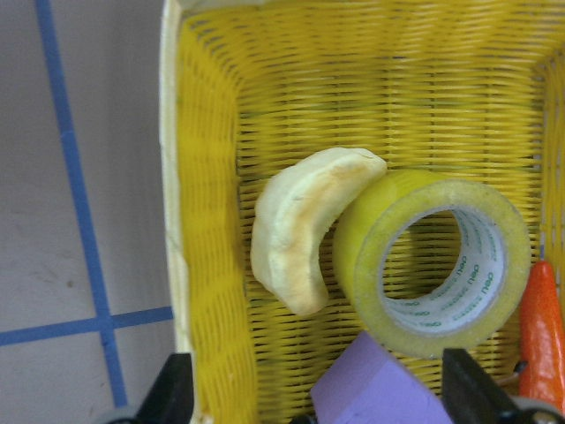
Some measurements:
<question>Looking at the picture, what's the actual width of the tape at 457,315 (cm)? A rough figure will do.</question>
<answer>The tape at 457,315: about 12 cm.</answer>
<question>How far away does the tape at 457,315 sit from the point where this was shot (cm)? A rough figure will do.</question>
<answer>It's 26 cm away.</answer>
